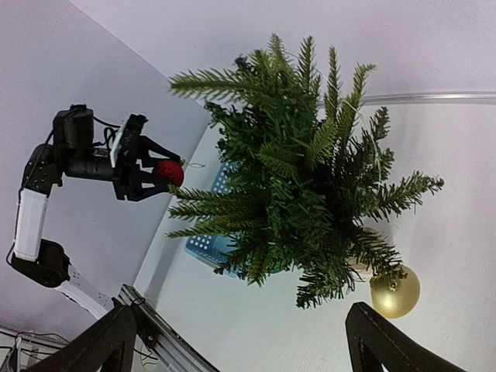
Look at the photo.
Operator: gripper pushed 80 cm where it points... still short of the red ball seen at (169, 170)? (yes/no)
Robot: no
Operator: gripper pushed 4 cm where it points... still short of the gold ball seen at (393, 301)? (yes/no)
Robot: yes
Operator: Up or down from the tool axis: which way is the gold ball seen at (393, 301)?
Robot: down
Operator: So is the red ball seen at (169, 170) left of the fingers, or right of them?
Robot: left
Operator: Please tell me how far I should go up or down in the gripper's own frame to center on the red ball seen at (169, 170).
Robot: down 8.0 cm
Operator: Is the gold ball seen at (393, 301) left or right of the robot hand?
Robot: right
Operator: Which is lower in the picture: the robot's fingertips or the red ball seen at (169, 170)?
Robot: the robot's fingertips
